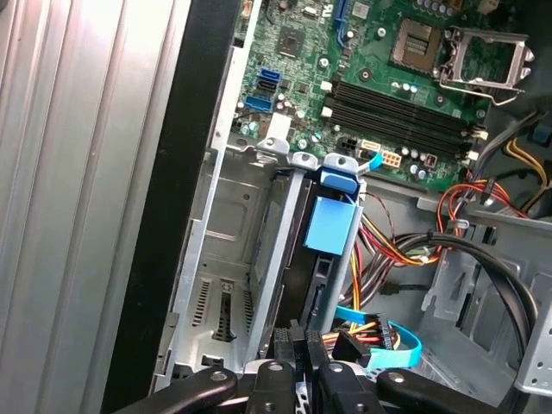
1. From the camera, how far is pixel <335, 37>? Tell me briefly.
In camera coordinates, pixel <335, 37> has a depth of 0.294 metres.
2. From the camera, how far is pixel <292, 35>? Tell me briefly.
In camera coordinates, pixel <292, 35> has a depth of 0.289 metres.
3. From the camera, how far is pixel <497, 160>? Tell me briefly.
In camera coordinates, pixel <497, 160> has a depth of 0.334 metres.
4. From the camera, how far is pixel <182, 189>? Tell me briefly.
In camera coordinates, pixel <182, 189> has a depth of 0.142 metres.
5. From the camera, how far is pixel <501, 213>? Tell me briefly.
In camera coordinates, pixel <501, 213> has a depth of 0.296 metres.
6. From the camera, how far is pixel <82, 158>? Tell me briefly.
In camera coordinates, pixel <82, 158> has a depth of 0.301 metres.
